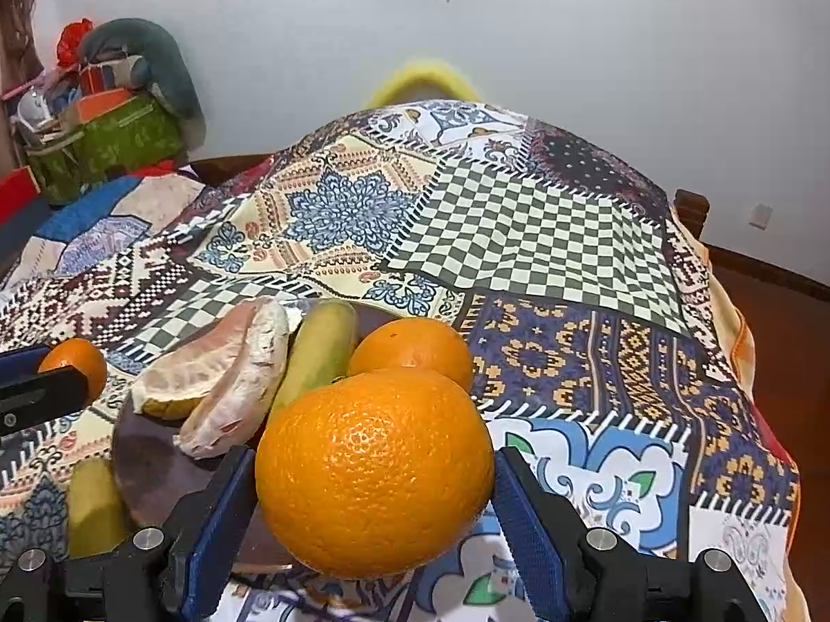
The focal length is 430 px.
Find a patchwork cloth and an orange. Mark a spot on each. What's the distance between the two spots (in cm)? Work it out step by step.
Patchwork cloth: pixel (485, 221), depth: about 38.5 cm
Orange: pixel (377, 467), depth: about 8.9 cm
Difference in the image plane: about 18.3 cm
Depth difference = 38.5 - 8.9 = 29.6 cm
Distance = sqrt(difference in the image plane^2 + depth difference^2) = sqrt(18.3^2 + 29.6^2) = 34.8 cm
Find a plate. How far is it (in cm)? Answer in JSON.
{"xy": [155, 473], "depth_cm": 19.7}
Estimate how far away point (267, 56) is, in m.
1.186
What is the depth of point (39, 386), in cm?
12.0
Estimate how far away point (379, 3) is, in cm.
97.5
